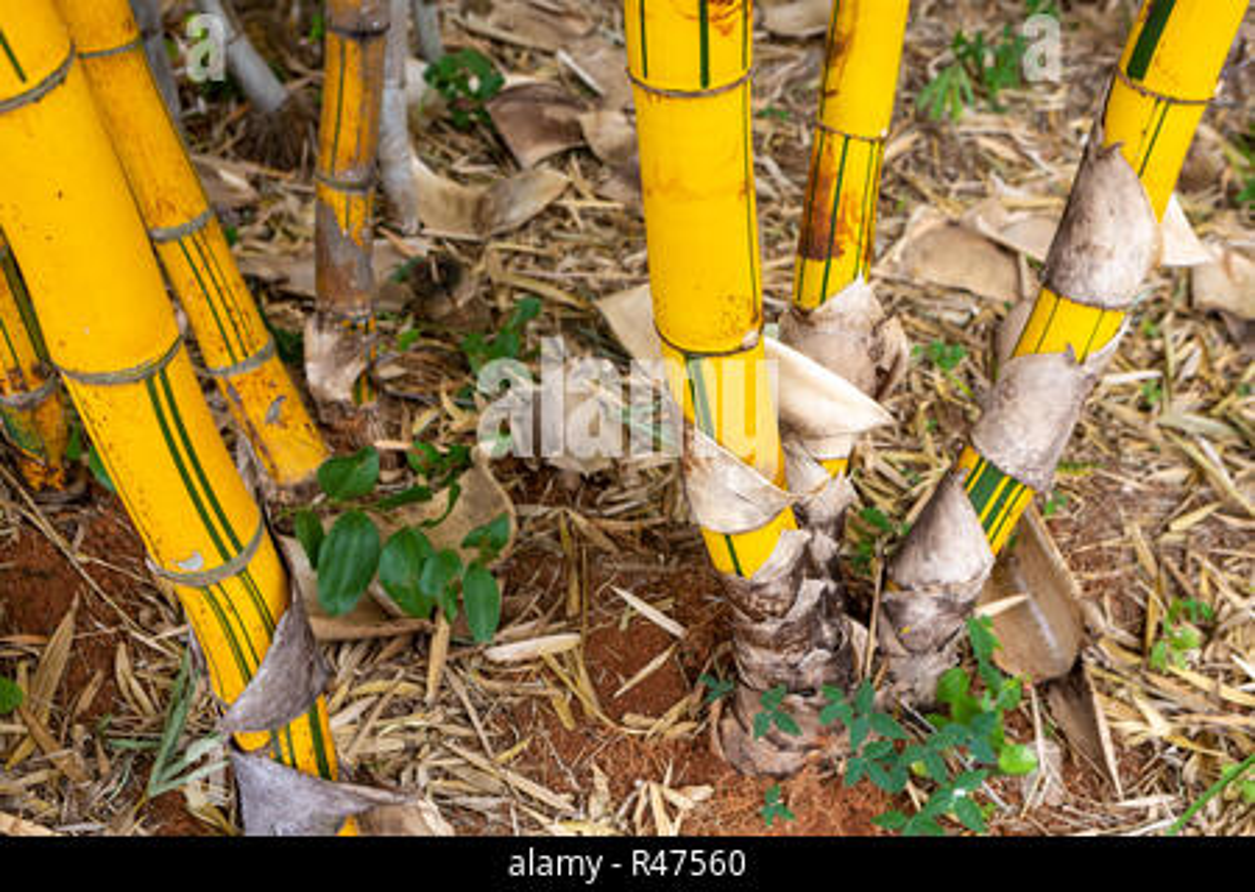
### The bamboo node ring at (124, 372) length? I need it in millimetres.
77

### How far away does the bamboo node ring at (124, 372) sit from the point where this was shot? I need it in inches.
46.3

